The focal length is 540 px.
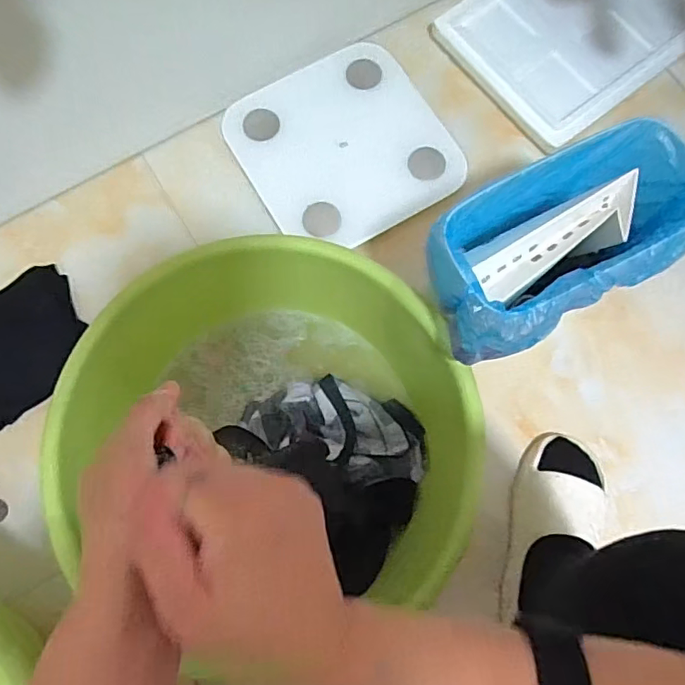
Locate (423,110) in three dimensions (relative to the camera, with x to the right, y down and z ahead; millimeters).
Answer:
(123, -353, 825)

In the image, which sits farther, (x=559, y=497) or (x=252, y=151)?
(x=252, y=151)

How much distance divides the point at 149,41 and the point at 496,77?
545 millimetres

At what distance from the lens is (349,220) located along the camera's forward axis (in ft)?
2.562

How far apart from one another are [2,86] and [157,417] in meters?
0.625

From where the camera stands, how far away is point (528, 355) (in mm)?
749

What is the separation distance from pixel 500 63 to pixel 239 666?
892 millimetres

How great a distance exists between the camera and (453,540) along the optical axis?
1.807ft

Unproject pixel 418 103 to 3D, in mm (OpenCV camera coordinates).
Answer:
(116, -364, 830)

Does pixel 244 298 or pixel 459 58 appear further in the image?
pixel 459 58

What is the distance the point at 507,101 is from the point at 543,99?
0.054m

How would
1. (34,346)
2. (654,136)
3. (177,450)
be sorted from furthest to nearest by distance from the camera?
(34,346) > (654,136) > (177,450)

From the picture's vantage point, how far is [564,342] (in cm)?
75.4

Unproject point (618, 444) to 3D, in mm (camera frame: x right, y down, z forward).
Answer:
(373, 138, 735)

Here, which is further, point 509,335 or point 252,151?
point 252,151

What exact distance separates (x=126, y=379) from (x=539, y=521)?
530mm

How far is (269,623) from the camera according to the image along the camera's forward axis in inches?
8.76

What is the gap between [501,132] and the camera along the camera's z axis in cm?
83.9

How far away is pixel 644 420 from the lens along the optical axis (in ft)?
2.464

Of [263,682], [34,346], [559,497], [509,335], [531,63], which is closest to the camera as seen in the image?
[263,682]

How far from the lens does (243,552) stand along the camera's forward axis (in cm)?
22.7

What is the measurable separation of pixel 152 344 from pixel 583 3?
2.826ft

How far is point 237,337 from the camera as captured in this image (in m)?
0.735
